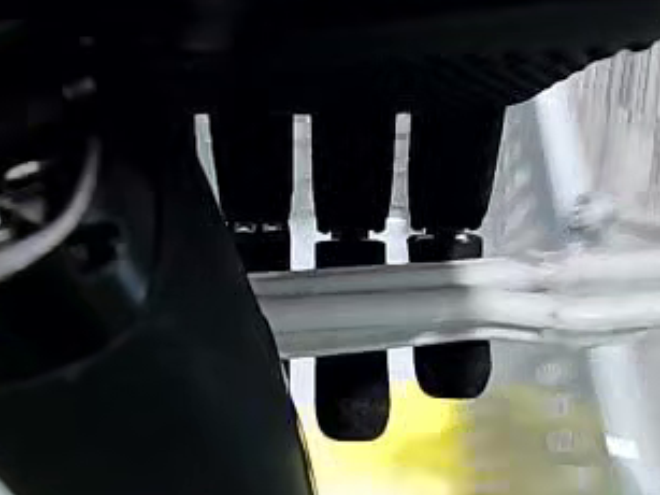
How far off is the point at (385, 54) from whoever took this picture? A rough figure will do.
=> 0.06 m
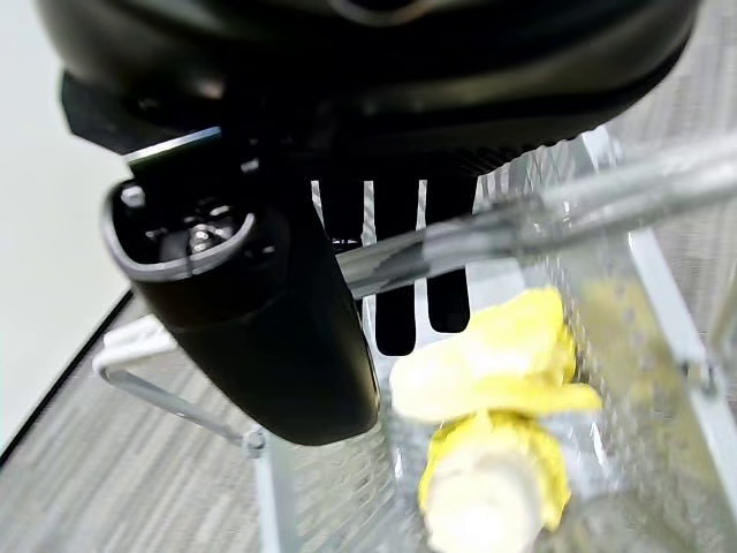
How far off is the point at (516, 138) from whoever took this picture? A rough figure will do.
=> 0.06 m
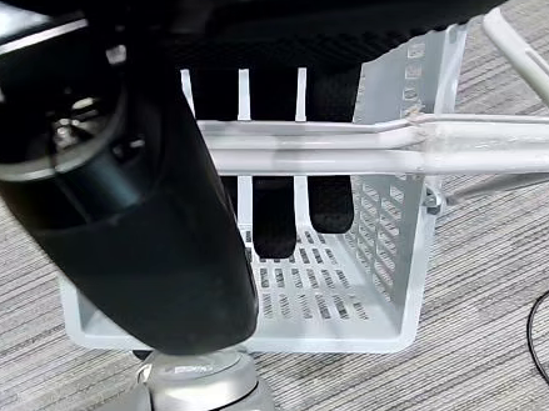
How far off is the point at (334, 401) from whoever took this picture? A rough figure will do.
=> 0.60 m
